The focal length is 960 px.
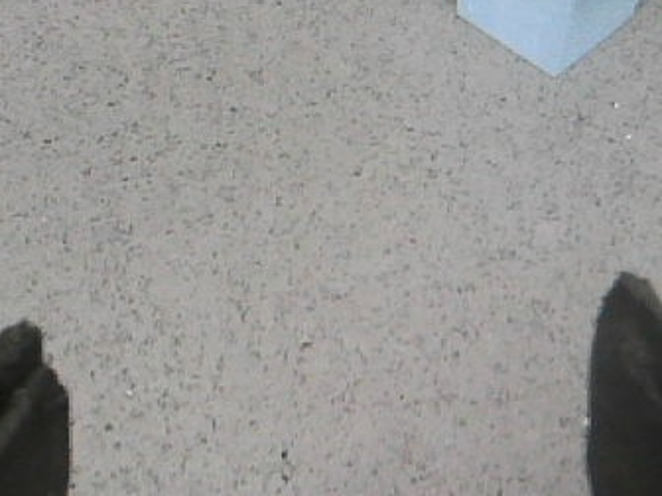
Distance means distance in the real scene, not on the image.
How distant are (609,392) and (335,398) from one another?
236mm

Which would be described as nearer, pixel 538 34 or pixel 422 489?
pixel 422 489

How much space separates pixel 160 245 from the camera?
0.378m

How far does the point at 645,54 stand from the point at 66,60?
0.264m

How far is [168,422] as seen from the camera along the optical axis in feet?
1.105

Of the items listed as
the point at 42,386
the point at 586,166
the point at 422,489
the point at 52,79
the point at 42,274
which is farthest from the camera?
the point at 52,79

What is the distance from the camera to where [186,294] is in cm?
36.6

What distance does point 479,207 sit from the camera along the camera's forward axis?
38.7 centimetres

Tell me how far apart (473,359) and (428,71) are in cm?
14.4

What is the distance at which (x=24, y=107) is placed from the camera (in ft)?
1.380

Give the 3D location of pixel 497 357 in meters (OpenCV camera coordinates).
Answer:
(0.060, 0.039, 0.350)

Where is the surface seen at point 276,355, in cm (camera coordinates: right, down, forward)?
(-1.9, 3.8, 35.1)

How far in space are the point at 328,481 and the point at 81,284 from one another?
0.396ft

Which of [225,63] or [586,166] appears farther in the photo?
[225,63]

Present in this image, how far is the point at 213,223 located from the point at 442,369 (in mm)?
108

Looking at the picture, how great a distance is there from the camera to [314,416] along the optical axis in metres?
0.338

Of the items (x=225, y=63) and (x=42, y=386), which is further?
(x=225, y=63)

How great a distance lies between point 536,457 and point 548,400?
0.022 meters

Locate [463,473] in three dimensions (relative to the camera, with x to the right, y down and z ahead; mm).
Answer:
(44, 74, 326)

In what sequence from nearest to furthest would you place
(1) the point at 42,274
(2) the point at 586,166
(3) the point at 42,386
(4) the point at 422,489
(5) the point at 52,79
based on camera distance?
(3) the point at 42,386 < (4) the point at 422,489 < (1) the point at 42,274 < (2) the point at 586,166 < (5) the point at 52,79

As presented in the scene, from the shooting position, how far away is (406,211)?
15.21 inches

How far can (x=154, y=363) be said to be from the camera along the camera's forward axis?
0.350m

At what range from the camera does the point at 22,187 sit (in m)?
0.395
